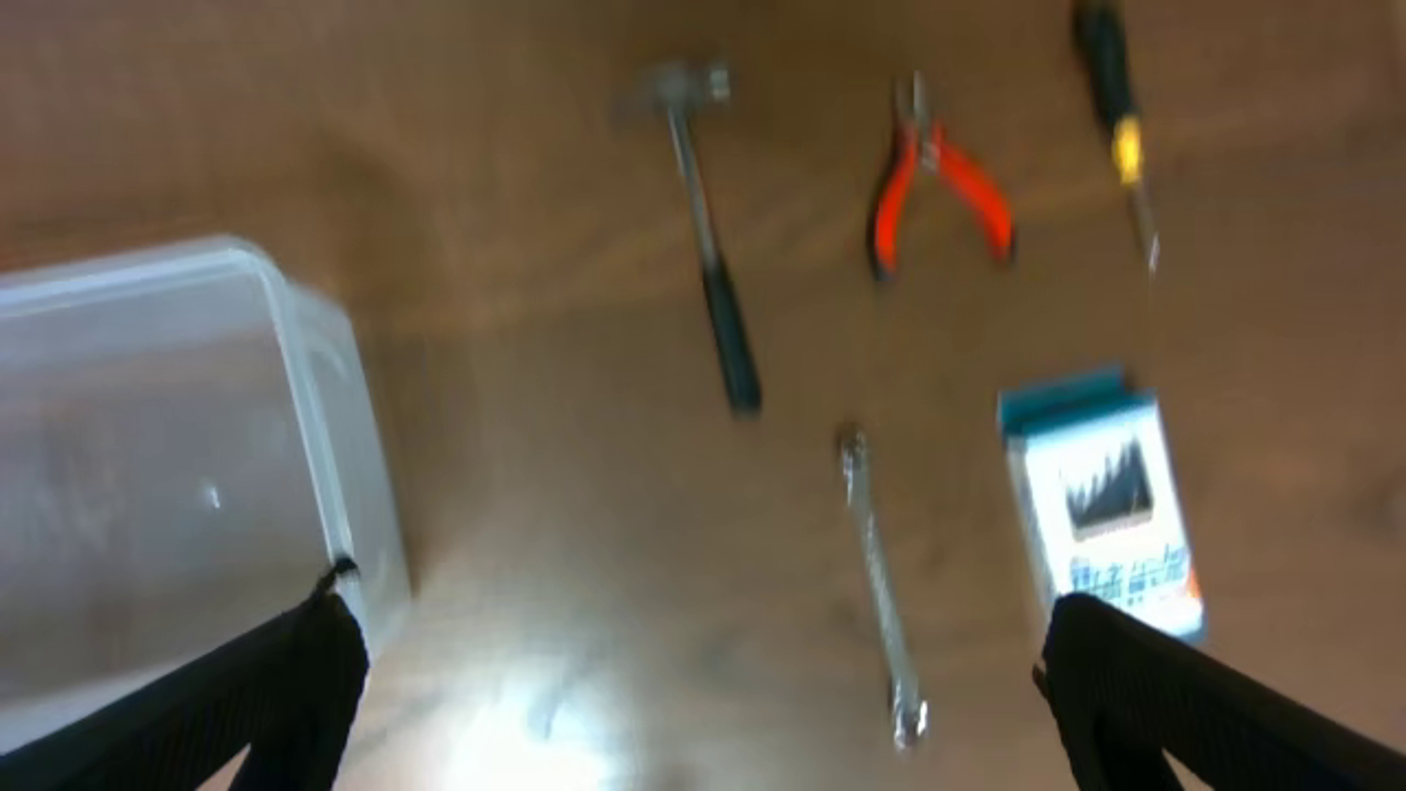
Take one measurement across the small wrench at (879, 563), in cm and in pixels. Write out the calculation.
Actual span ≈ 17.6 cm
Opposite edges: (852, 424), (914, 743)
Span in pixels = sqrt((914 - 852)^2 + (743 - 424)^2) = 325 px
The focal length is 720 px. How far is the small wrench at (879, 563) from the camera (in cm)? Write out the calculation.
Depth = focal length * actual span / span in pixels = 720 * 17.6 / 325 = 39.0 cm
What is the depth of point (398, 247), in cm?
36.5
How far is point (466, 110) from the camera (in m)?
0.369
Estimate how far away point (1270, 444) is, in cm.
40.3
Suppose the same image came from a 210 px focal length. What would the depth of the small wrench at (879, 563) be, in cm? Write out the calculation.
Depth = focal length * actual span / span in pixels = 210 * 17.6 / 325 = 11.4 cm
